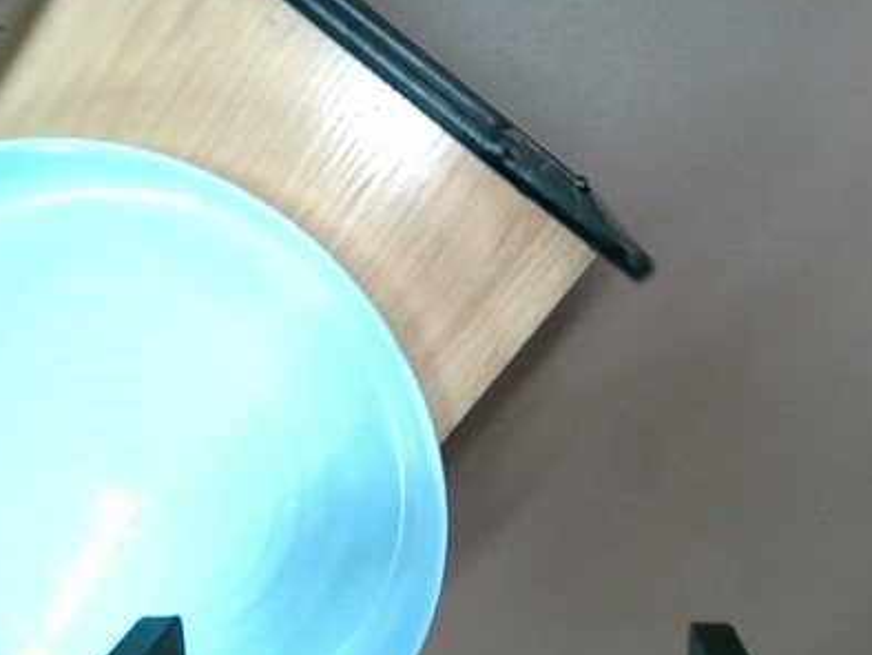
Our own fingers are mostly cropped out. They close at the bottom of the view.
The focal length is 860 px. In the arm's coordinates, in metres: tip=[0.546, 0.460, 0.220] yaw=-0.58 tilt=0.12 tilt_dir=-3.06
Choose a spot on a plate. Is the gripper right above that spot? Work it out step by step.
Plate: at (98, 463)
Spot straight below the gripper: (519, 369)
Gap right in the picture ≈ -0.105 m
Gap up in the picture ≈ 0.011 m (measured in the arm's xy plane; from this camera angle, the point appears below the landing spot)
Picture right, in the arm's axes = (cos(yaw), sin(yaw)) = (cos(-0.58), sin(-0.58)) = (0.836, -0.548)
Picture up, in the arm's axes = (-sin(yaw), cos(yaw)) = (0.548, 0.836)
Move = gap right · picture right + gap up · picture up = -0.105 · (0.836, -0.548) + 0.011 · (0.548, 0.836) = (-0.082, 0.067) m
Goal = tip + move = (0.546, 0.460) + (-0.082, 0.067) = (0.464, 0.527) m
Length of the move = √((-0.082)² + 0.067²) = 0.106 m
Lined up (within 0.02 m)? 0.106 ≥ 0.02, so no
